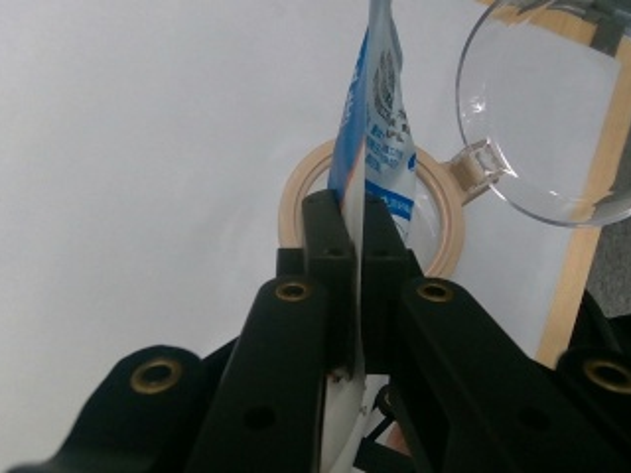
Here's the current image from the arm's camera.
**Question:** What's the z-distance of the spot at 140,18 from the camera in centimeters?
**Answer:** Approximately 29.6 cm.

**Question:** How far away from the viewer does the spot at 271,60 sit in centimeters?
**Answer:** It's about 29.6 cm away.

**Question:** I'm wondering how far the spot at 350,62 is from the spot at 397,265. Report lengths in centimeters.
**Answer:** That's roughly 24.9 cm.

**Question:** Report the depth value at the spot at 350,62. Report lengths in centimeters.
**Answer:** The camera is 30.0 cm from the spot at 350,62.

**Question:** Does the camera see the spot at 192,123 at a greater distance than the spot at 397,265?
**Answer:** yes

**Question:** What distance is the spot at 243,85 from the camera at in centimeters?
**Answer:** The depth is 29.1 cm.

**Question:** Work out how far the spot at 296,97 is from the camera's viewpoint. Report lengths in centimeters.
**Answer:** 29.2 cm, roughly.

